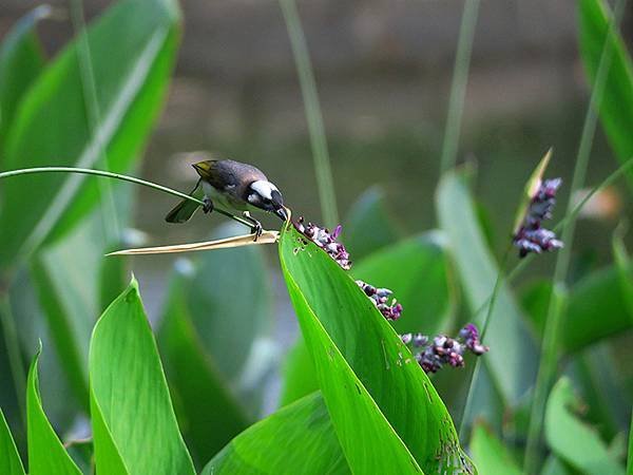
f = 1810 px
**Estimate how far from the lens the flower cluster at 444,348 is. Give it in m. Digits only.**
1.77

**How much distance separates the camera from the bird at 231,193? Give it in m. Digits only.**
1.69

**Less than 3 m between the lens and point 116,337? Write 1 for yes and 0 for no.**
1

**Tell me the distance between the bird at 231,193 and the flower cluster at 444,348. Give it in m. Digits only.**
0.27

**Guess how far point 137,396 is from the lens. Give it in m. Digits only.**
1.85

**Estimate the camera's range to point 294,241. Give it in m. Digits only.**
1.69

